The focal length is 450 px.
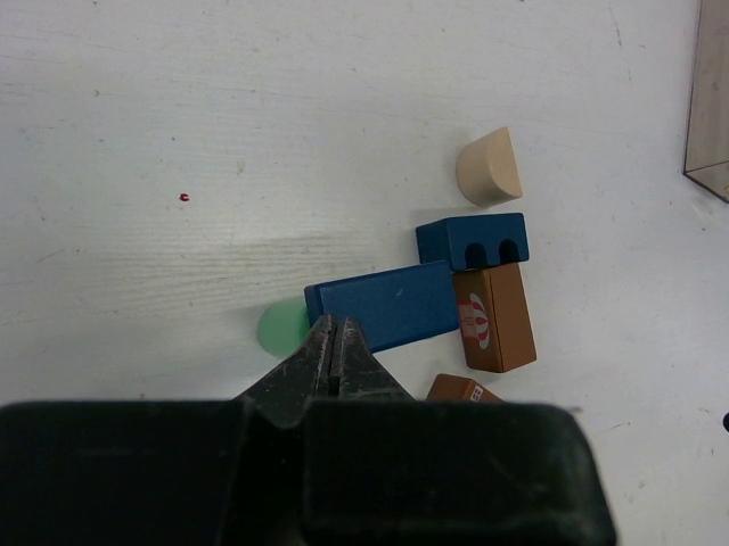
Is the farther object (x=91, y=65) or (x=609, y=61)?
(x=609, y=61)

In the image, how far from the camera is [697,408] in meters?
0.381

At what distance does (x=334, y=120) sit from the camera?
0.252 meters

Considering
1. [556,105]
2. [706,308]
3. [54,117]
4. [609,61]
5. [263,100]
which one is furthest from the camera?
[706,308]

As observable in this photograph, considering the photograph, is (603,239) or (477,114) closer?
(477,114)

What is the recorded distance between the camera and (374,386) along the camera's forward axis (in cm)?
8.7

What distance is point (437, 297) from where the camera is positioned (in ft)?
0.597

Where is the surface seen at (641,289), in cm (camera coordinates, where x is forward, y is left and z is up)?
(36.0, -23.3, -1.0)

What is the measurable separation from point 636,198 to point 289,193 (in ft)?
0.977

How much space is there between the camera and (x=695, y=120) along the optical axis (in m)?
0.410

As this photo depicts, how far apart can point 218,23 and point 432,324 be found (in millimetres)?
187

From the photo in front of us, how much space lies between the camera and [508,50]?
1.037 ft

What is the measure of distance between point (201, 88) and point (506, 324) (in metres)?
0.206

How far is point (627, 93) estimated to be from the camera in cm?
37.3

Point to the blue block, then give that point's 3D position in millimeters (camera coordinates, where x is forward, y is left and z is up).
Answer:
(387, 300), at (172, -12, -9)

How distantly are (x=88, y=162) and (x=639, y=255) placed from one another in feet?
1.278

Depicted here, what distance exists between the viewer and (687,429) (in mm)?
373

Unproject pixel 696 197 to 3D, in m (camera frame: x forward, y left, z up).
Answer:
(0.407, -0.313, 0.074)
